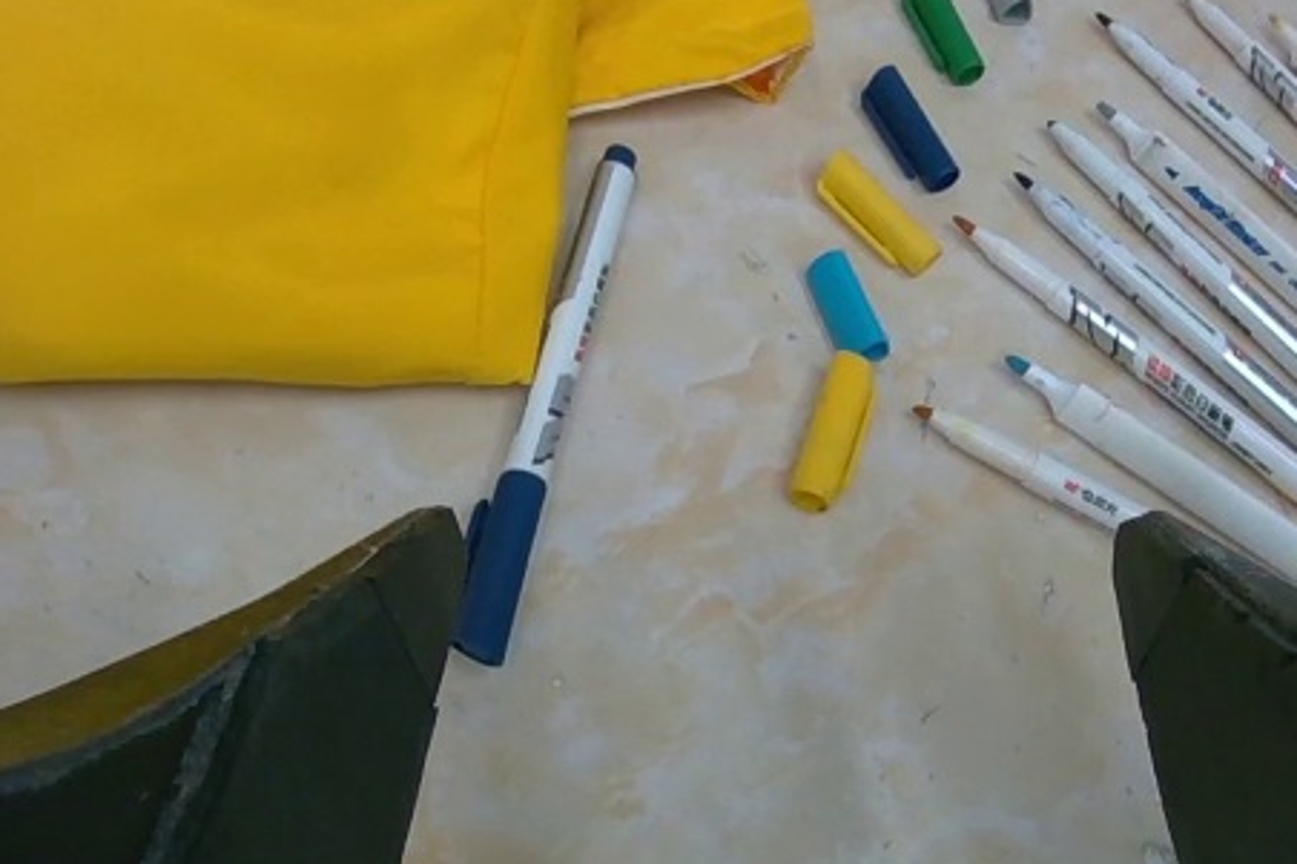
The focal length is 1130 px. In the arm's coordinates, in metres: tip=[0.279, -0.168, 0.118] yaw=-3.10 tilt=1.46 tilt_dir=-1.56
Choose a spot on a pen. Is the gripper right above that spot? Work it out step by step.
Pen: at (503, 523)
Going straight down, the gripper lands at: (658, 755)
Offset right in the image ≈ -0.038 m
Offset up in the image ≈ 0.042 m
Image right, in the arm's axes = (cos(yaw), sin(yaw)) = (cos(-3.10), sin(-3.10)) = (-0.999, -0.042)
Image up, in the arm's axes = (-sin(yaw), cos(yaw)) = (0.042, -0.999)
Move = offset right × image right + offset up × image up = -0.038 × (-0.999, -0.042) + 0.042 × (0.042, -0.999) = (0.040, -0.040) m
Goal = tip + move = (0.279, -0.168) + (0.040, -0.040) = (0.319, -0.208) m
Length of the move = √(0.040² + (-0.040)²) = 0.057 m
Lined up (within 0.02 m)? 0.057 ≥ 0.02, so no
